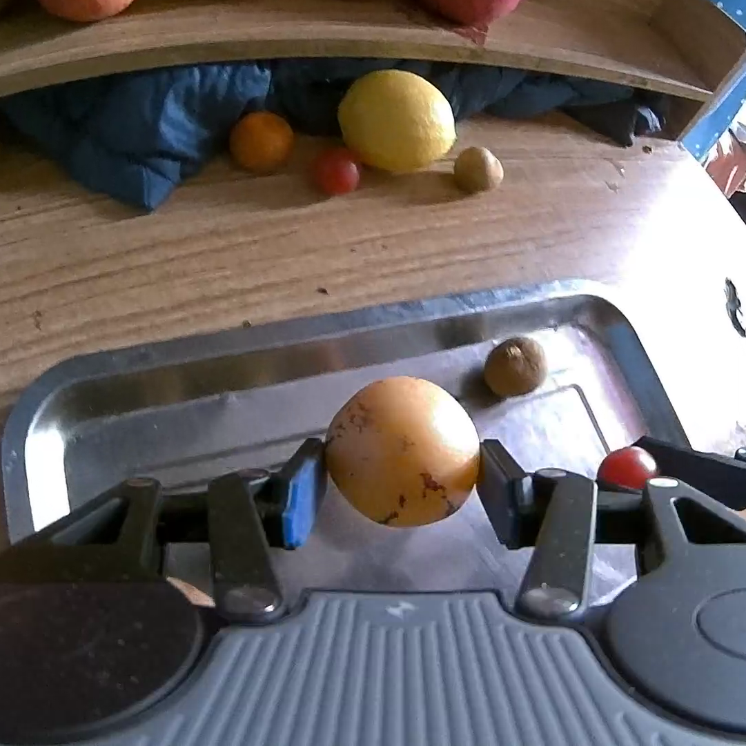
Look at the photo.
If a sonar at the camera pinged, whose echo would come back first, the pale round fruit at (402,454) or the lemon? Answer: the pale round fruit
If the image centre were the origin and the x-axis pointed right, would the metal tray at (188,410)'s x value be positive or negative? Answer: negative
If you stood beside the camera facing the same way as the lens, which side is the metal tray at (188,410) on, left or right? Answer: left
